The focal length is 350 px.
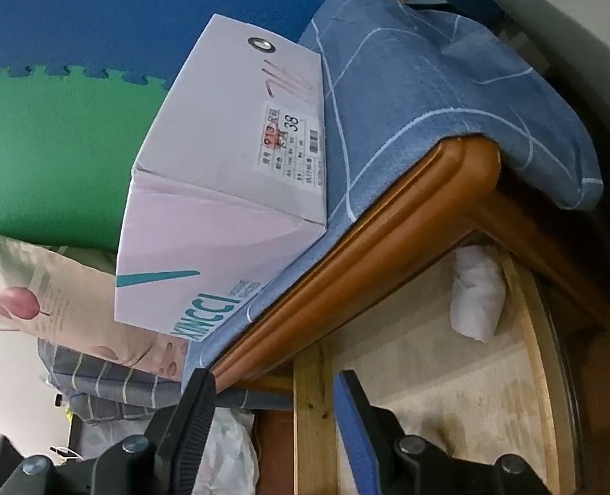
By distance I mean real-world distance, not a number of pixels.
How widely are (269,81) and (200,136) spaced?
9.1cm

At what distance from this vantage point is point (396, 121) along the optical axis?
15.9cm

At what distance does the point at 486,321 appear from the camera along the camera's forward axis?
28.5 cm

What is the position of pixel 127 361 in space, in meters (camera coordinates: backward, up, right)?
(-0.813, -0.302, -0.476)

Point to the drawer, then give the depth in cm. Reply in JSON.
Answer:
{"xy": [313, 436], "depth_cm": 43.6}

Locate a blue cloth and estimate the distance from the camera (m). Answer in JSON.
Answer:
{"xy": [439, 79], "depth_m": 0.153}

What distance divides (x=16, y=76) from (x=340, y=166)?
2.005ft

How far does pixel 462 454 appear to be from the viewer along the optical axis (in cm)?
27.3

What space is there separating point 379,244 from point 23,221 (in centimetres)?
99.4

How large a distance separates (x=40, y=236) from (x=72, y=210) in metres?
0.191

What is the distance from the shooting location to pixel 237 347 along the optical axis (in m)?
0.288

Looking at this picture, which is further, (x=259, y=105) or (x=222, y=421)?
(x=222, y=421)

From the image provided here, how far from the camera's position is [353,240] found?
176 mm

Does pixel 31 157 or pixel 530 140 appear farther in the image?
pixel 31 157

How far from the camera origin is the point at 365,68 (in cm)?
21.1

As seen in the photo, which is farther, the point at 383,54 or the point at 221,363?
the point at 221,363

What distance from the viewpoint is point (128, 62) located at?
0.463 metres

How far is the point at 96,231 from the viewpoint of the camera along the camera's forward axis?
854mm

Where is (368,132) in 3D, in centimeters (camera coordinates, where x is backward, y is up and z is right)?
(-18.4, 6.4, 3.6)
